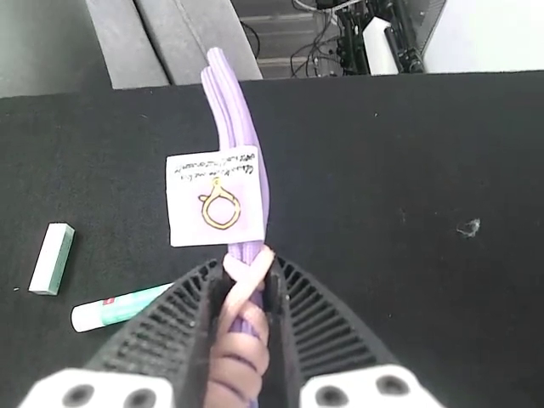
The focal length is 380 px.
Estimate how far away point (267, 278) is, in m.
0.130
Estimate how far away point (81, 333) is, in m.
0.323
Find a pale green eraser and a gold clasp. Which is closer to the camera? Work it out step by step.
Pale green eraser: pixel (48, 271), depth ~ 33.1 cm
Gold clasp: pixel (218, 191), depth ~ 13.4 cm
Comparison: 13.4 < 33.1
Closer to the camera: gold clasp
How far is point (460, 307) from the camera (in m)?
0.310
